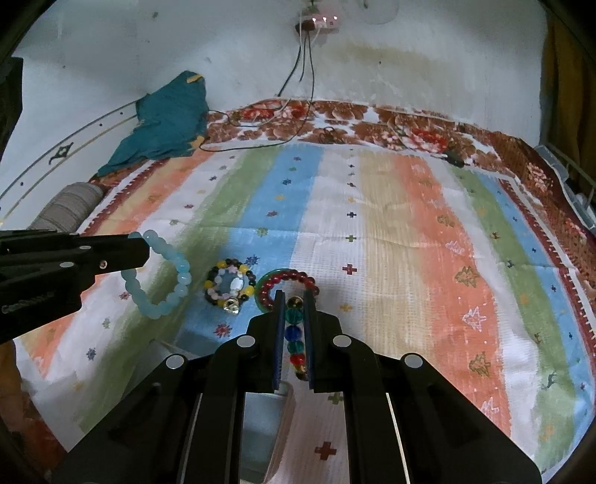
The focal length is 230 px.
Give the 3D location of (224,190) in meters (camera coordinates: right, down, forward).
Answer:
(-0.164, -0.119, 0.484)

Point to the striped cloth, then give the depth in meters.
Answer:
[391, 242], 0.338 meters

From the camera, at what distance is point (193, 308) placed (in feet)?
0.898

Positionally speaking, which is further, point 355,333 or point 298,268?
point 298,268

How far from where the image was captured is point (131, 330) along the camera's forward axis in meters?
0.238

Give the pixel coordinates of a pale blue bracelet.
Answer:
(164, 276)

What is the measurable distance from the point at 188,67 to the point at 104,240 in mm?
1181

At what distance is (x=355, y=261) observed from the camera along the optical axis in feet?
1.040

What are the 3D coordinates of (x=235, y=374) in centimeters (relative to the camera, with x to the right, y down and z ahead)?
(-1.9, 4.1, 6.1)

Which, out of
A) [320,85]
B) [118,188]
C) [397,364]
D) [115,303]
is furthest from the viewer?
[320,85]

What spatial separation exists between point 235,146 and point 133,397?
746mm

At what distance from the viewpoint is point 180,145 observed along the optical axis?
70.5cm

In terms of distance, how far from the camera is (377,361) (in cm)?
6.8

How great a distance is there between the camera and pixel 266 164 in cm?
56.6

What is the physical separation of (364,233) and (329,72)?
78.2 centimetres

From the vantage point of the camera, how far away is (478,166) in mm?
573

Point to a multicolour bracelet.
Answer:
(294,337)

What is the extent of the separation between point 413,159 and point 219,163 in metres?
0.558

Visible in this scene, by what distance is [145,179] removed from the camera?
582 millimetres
